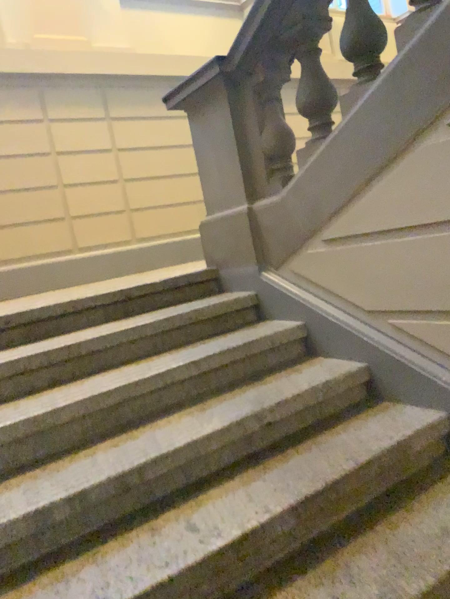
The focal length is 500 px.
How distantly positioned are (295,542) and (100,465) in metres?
0.60

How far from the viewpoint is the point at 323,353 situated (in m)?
2.22

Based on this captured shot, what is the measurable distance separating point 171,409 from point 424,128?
1.33 meters

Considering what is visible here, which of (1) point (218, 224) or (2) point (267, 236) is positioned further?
(1) point (218, 224)

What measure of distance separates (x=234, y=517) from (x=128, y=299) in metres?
1.46

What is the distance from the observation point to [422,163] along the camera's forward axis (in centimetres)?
169

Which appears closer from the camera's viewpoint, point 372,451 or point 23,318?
point 372,451

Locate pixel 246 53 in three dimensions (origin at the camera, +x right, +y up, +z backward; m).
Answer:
(0.10, 1.10, -2.32)

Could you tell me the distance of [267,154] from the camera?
7.96 feet

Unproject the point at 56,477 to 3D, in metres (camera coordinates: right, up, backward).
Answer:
(-0.48, -0.53, -1.45)

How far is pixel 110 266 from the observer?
4828 mm

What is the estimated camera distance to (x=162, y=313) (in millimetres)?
2387

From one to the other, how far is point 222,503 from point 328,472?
0.32m

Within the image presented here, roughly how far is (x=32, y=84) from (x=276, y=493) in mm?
4425

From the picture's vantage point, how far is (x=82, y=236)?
4852mm

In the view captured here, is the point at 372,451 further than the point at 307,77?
No

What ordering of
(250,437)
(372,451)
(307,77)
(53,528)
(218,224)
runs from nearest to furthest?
(53,528), (372,451), (250,437), (307,77), (218,224)

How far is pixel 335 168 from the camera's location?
2012mm

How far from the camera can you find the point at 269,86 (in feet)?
7.74

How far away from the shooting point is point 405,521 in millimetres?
1428

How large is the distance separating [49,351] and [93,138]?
3372mm

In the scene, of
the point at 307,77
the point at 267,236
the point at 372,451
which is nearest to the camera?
the point at 372,451

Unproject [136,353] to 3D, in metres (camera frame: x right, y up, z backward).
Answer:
(-0.38, -0.26, -2.19)
